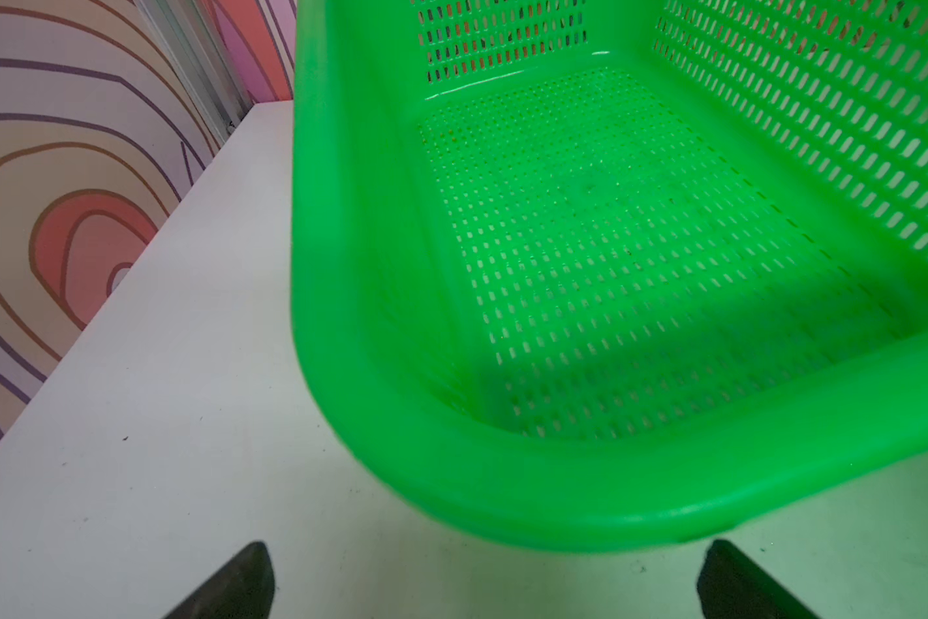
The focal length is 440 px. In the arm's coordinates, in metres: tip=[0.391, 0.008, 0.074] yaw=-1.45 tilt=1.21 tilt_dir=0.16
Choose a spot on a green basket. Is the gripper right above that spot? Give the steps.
Green basket: at (701, 232)
Going straight down, the gripper lands at: (482, 572)
Offset right in the picture ≈ 0.111 m
Offset up in the picture ≈ 0.159 m
Picture right, in the arm's axes = (cos(yaw), sin(yaw)) = (cos(-1.45), sin(-1.45)) = (0.121, -0.993)
Picture up, in the arm's axes = (-sin(yaw), cos(yaw)) = (0.993, 0.121)
Move = offset right · picture right + offset up · picture up = 0.111 · (0.121, -0.993) + 0.159 · (0.993, 0.121) = (0.171, -0.091) m
New position = tip + move = (0.391, 0.008) + (0.171, -0.091) = (0.562, -0.083) m
Length of the move = √(0.171² + (-0.091)²) = 0.194 m
Lined up (within 0.02 m)? 0.194 ≥ 0.02, so no
